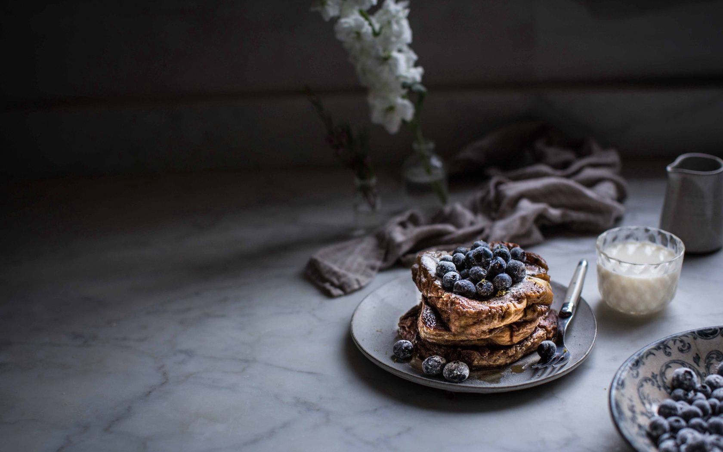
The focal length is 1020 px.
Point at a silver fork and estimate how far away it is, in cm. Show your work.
Pixel: (566, 317)
Edge pixels: (552, 366), (582, 259)
Apparent size = sqrt((582 - 552)**2 + (366 - 259)**2) = 111 px
True size ~ 10.5 cm
Distance from the camera = focal length * true size / apparent size = 1020 * 10.5 / 111 = 96.5 cm
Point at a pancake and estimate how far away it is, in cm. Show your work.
Pixel: (477, 352)
Edge pixels: (402, 338), (554, 336)
Apparent size = sqrt((554 - 402)**2 + (338 - 336)**2) = 152 px
True size ~ 13.6 cm
Distance from the camera = focal length * true size / apparent size = 1020 * 13.6 / 152 = 91.3 cm
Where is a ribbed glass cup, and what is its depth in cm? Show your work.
Pixel: (634, 275)
Edge pixels: (625, 312), (651, 228)
Apparent size = sqrt((651 - 625)**2 + (312 - 228)**2) = 88 px
True size ~ 8.7 cm
Distance from the camera = focal length * true size / apparent size = 1020 * 8.7 / 88 = 100.8 cm
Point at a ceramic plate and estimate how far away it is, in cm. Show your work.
Pixel: (494, 380)
Edge pixels: (351, 328), (585, 357)
Apparent size = sqrt((585 - 351)**2 + (357 - 328)**2) = 236 px
True size ~ 22.0 cm
Distance from the camera = focal length * true size / apparent size = 1020 * 22.0 / 236 = 95.1 cm
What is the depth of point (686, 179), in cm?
107.5
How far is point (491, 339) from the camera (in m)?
0.904
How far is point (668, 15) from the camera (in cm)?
135.6
